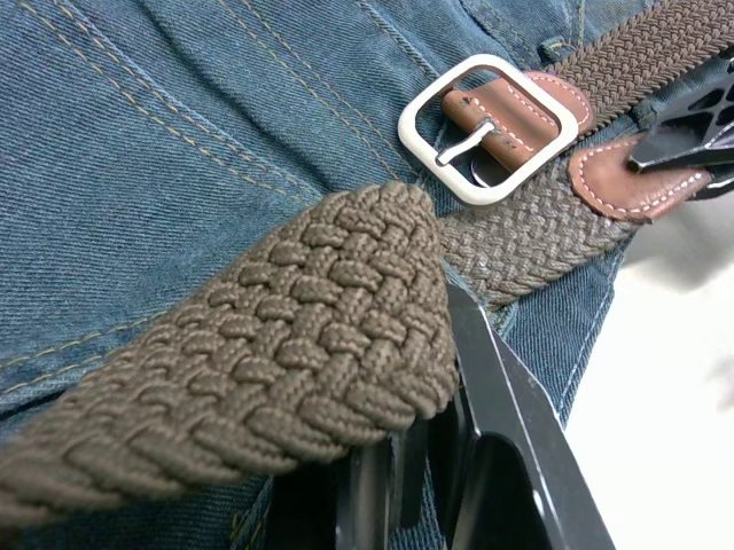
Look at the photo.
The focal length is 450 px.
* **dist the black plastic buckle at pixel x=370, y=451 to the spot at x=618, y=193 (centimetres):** no black plastic buckle in this image
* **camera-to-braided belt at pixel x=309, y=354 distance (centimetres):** 5.4
